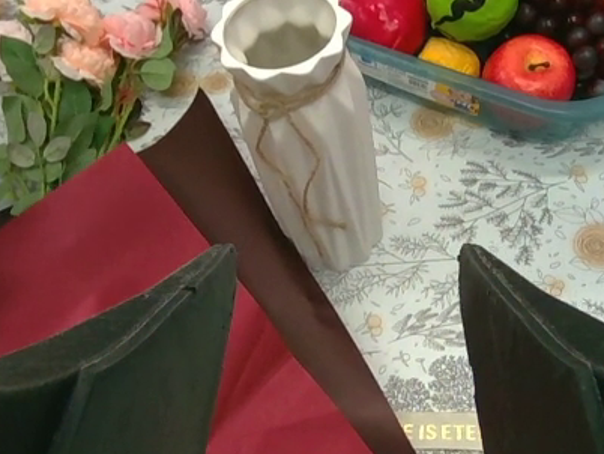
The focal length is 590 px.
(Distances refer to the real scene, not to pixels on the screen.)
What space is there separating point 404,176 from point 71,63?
1.074ft

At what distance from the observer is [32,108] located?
0.564 m

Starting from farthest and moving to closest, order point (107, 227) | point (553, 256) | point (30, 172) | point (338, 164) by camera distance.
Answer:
point (30, 172) > point (107, 227) > point (553, 256) > point (338, 164)

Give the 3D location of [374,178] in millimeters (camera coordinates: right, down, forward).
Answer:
(51, -34, 407)

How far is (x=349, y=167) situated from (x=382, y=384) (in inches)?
7.00

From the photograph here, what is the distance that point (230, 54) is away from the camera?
29.2 cm

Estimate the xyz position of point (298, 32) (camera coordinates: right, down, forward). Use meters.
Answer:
(-0.002, -0.110, 0.328)

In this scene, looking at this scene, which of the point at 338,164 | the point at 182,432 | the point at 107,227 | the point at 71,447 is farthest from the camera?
the point at 107,227

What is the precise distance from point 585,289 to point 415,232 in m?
0.140

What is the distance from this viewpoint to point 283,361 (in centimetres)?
42.1

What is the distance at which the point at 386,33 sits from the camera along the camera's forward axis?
0.495 m

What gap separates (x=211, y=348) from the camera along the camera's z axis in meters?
0.128

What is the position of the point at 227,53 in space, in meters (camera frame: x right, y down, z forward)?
(-0.037, -0.087, 0.292)

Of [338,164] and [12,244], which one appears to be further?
[12,244]

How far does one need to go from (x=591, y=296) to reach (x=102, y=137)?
448 mm

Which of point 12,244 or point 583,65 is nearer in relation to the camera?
point 583,65

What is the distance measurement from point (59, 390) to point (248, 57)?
0.282m

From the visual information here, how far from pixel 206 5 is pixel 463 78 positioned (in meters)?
0.339

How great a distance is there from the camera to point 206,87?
601 millimetres

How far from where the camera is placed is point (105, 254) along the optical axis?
50.1 centimetres

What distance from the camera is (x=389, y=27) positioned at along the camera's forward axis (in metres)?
0.494

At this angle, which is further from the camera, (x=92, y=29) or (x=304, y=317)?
(x=92, y=29)

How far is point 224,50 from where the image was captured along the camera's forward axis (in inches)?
11.55
